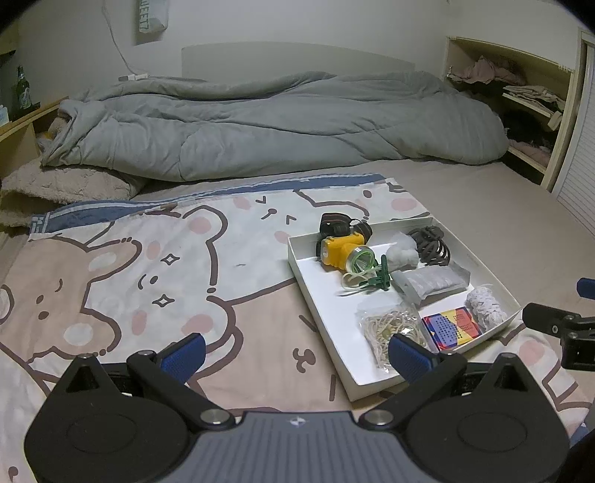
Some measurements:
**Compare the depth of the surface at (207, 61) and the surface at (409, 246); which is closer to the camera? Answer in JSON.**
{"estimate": "surface at (409, 246)"}

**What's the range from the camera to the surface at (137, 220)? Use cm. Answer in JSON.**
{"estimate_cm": 53.3}

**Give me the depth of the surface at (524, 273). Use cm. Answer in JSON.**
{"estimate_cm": 49.3}

